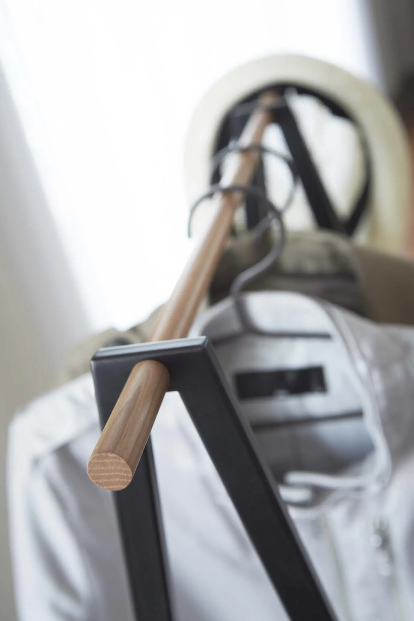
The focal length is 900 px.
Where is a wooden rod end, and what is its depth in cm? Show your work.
Pixel: (109, 471)
Opposite edges: (88, 461), (130, 482)
Size in the image = √((130 - 88)² + (482 - 461)²) = 47 px
Actual size ≈ 3.0 cm
Distance from the camera = focal length × actual size / size in the image = 900 × 3.0 / 47 = 57.4 cm
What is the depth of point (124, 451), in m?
0.571
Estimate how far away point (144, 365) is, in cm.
61.7
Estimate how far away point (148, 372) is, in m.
0.612
